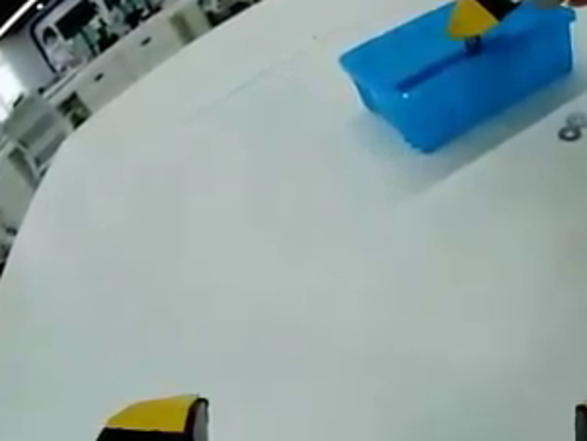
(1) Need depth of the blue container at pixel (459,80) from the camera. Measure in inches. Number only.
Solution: 9.5
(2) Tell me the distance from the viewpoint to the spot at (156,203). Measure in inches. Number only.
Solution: 16.9
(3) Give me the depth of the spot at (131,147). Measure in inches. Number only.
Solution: 24.3
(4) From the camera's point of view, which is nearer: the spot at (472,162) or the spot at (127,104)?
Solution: spot at (472,162)
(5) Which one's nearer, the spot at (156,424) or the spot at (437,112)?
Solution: spot at (156,424)
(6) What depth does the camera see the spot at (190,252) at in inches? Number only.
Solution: 13.2
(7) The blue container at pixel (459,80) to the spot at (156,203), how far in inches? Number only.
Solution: 12.8
